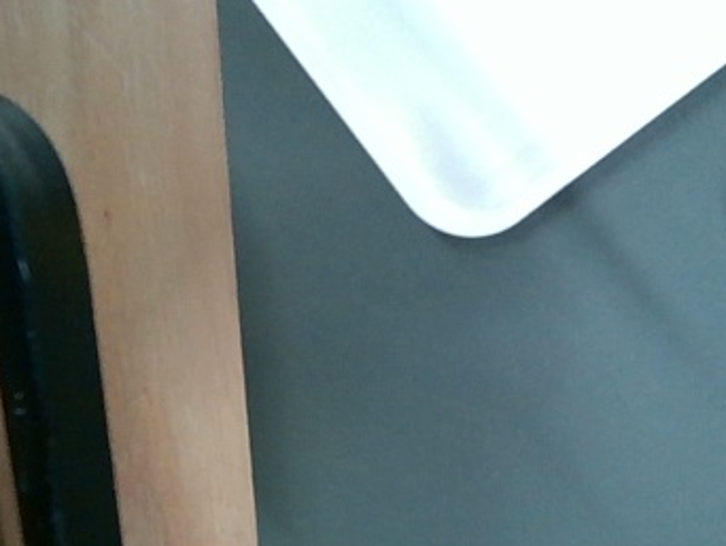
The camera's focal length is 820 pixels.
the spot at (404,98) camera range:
355 millimeters
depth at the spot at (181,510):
181 millimeters
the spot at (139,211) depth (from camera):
170 millimeters
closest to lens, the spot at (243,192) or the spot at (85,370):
the spot at (85,370)
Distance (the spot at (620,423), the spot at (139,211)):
258 millimeters
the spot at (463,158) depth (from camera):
351 millimeters
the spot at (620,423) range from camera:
356 millimeters
